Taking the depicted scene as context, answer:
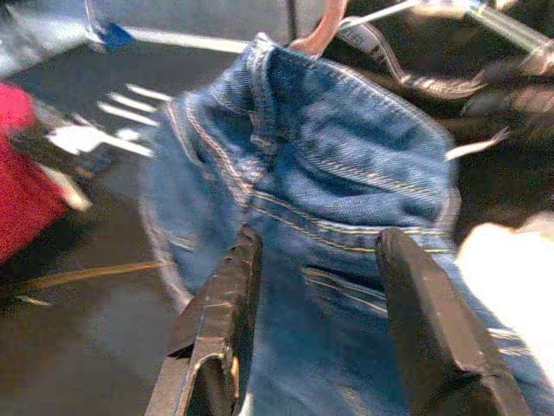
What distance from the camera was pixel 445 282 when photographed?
0.07m

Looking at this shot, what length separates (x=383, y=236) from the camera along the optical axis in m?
0.10

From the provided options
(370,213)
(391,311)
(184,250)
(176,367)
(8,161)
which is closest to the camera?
(176,367)

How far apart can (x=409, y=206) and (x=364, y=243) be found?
2.4cm

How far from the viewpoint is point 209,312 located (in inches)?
2.73

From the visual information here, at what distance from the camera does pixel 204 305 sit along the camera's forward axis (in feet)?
0.23

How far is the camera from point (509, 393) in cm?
5.8

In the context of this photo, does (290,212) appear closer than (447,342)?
No

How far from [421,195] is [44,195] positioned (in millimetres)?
1076

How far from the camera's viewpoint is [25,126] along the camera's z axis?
3.000 feet

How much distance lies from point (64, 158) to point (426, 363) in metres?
1.07

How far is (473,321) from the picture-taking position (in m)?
0.07

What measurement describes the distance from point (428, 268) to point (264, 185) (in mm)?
91

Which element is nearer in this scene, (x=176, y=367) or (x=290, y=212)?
(x=176, y=367)

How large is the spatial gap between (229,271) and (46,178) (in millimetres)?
1094

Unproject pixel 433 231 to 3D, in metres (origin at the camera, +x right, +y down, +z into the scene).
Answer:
(0.058, 0.009, 0.132)

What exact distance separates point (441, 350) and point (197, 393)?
0.04 meters

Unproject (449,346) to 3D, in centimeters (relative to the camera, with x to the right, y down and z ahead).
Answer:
(3.1, 2.5, 6.4)

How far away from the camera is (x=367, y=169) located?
15.5cm

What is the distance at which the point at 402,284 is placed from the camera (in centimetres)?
8.4

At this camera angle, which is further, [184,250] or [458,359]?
[184,250]

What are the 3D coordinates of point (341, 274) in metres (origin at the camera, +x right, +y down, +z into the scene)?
(0.024, 0.026, 0.140)

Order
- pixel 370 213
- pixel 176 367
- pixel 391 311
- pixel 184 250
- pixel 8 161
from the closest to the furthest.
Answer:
pixel 176 367, pixel 391 311, pixel 370 213, pixel 184 250, pixel 8 161
